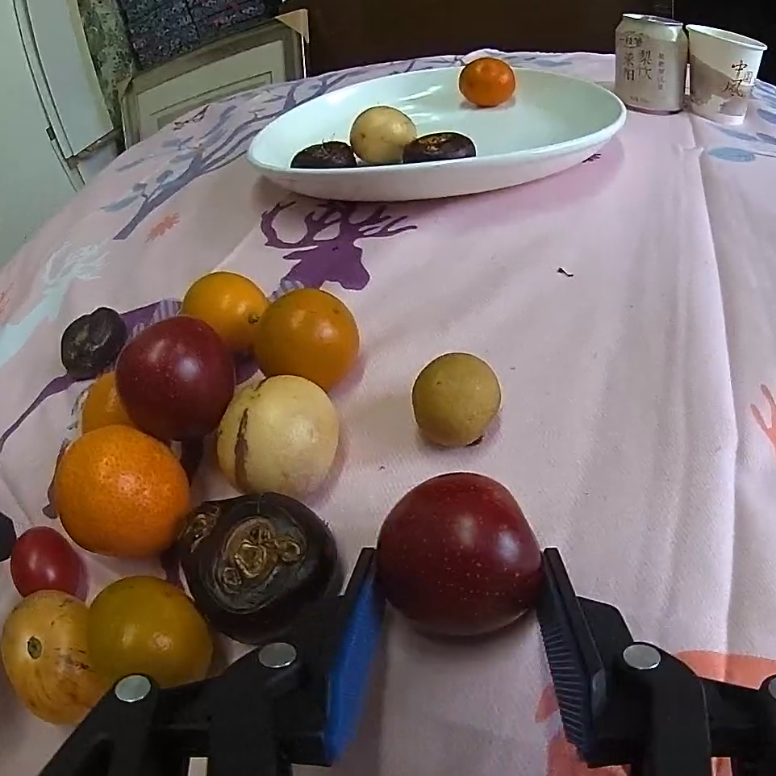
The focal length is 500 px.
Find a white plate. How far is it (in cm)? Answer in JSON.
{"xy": [540, 130], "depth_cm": 30.5}
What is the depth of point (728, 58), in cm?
27.2
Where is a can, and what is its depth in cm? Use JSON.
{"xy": [651, 73], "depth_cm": 31.4}
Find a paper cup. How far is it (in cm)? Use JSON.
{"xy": [726, 81], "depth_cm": 29.1}
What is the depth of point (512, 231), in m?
0.228
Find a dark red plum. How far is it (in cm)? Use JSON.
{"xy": [460, 565], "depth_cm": 10.3}
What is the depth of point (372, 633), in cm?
10.4
